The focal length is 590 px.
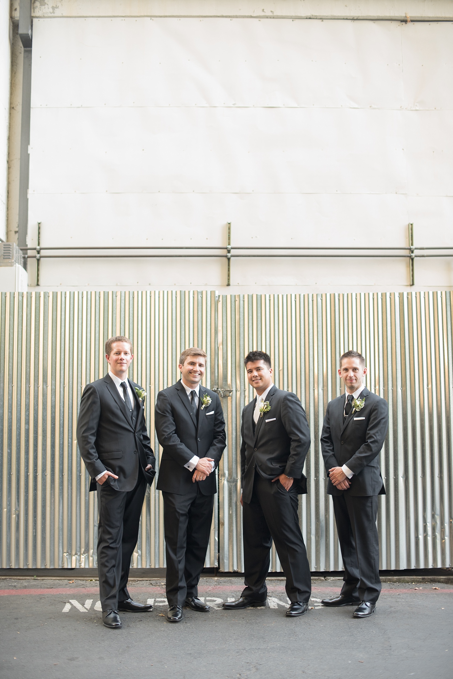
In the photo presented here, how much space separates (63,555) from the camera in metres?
5.56

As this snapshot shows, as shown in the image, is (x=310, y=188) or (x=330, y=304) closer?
(x=330, y=304)

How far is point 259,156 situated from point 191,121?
1035 mm

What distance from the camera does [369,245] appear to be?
7.82m

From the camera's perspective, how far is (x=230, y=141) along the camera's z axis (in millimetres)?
7859

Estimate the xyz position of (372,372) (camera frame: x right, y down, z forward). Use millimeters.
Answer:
(1421, 324, 5711)

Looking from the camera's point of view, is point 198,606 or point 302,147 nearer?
point 198,606

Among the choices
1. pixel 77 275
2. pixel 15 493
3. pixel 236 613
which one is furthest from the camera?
pixel 77 275

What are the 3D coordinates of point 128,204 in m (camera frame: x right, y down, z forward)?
(-1.29, -1.77, 7.74)

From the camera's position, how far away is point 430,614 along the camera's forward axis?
4.57 metres

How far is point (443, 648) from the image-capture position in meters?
3.81

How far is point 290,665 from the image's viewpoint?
3566 mm

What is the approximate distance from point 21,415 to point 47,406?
267 millimetres

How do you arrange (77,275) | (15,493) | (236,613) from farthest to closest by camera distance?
(77,275)
(15,493)
(236,613)

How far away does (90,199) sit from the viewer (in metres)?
7.73

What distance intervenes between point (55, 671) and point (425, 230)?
6.68 meters

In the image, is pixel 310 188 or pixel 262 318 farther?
pixel 310 188

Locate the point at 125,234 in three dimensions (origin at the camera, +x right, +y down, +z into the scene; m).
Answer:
(-1.33, -1.38, 7.72)

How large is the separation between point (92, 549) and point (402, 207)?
18.7ft

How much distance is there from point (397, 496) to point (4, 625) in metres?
3.57

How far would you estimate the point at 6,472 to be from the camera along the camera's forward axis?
5617 millimetres

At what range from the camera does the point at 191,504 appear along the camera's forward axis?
4672 mm

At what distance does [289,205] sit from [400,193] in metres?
1.51
